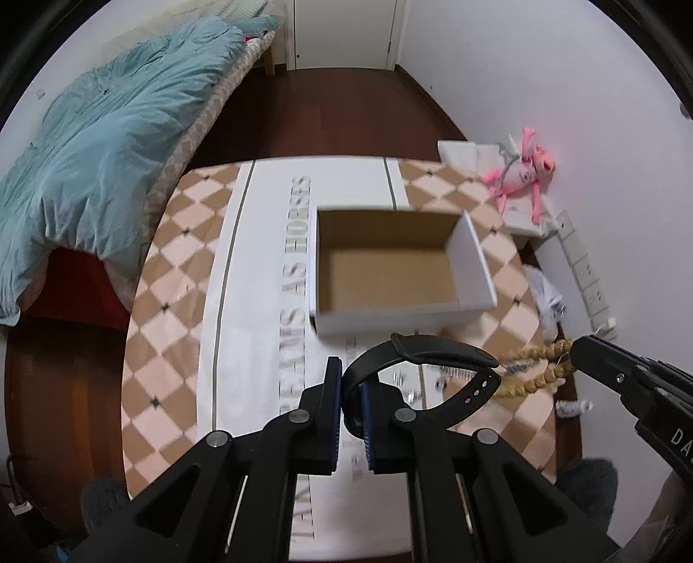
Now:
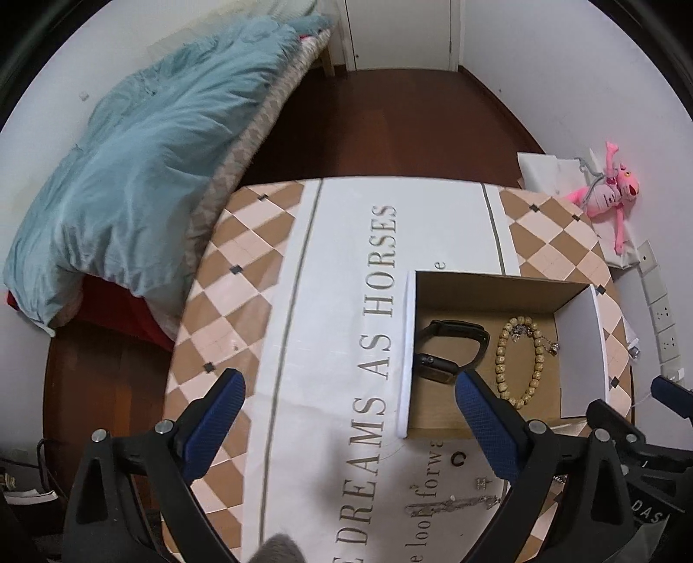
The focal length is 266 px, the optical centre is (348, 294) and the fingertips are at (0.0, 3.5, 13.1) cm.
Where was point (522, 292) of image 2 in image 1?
[410, 224]
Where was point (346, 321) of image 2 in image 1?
[271, 258]
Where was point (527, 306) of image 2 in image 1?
[418, 239]
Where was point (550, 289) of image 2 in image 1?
[433, 220]
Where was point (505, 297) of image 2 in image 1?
[397, 230]
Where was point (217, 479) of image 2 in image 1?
[173, 404]
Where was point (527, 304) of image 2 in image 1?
[417, 237]
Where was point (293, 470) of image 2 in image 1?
[236, 380]
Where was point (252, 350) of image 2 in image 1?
[200, 287]
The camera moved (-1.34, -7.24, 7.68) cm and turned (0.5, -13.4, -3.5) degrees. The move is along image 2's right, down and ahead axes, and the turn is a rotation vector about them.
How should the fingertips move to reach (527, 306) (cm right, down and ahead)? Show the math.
Same point in image 1: (418, 239)
Lens distortion: too large to triangulate
Depth by eye ≈ 21.6 cm
Right of the camera ≈ 17.4 cm
Down from the camera ≈ 1.2 cm
Offset = (right, down, depth) - fingertips = (17.4, 1.2, 21.6) - (0.0, 3.5, 13.1) = (17.4, -2.3, 8.5) cm
Between the fingers? no
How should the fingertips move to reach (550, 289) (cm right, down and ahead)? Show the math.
Same point in image 1: (433, 220)
Lens distortion: too large to triangulate
Depth by eye ≈ 18.4 cm
Right of the camera ≈ 17.8 cm
Down from the camera ≈ -0.4 cm
Offset = (right, down, depth) - fingertips = (17.8, -0.4, 18.4) - (0.0, 3.5, 13.1) = (17.8, -3.9, 5.3) cm
Between the fingers? no
